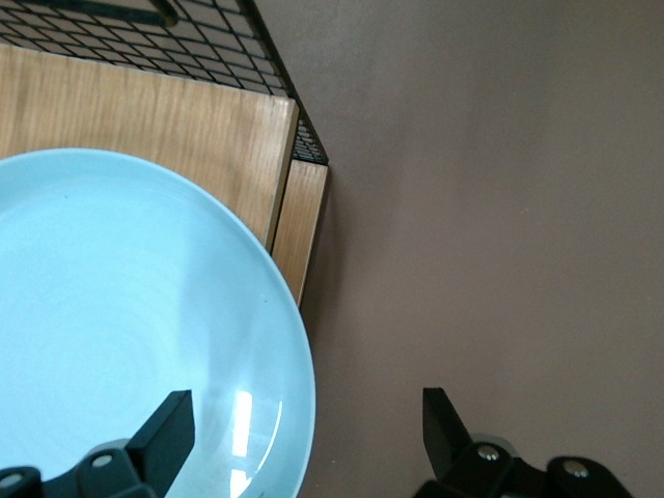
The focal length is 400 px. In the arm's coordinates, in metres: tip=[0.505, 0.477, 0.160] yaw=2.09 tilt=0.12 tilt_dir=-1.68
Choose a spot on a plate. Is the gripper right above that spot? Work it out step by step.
Plate: pixel (141, 295)
Where the gripper would land: (308, 396)
Offset right in the picture ≈ -0.064 m
Offset up in the picture ≈ 0.043 m
Picture right, in the arm's axes = (cos(yaw), sin(yaw)) = (cos(2.09), sin(2.09)) = (-0.496, 0.868)
Picture up, in the arm's axes = (-sin(yaw), cos(yaw)) = (-0.868, -0.496)
Move = offset right × picture right + offset up × picture up = -0.064 × (-0.496, 0.868) + 0.043 × (-0.868, -0.496) = (-0.006, -0.077) m
Goal = tip + move = (0.505, 0.477) + (-0.006, -0.077) = (0.499, 0.400) m
Length of the move = √((-0.006)² + (-0.077)²) = 0.077 m
Lined up (within 0.02 m)? 0.077 ≥ 0.02, so no
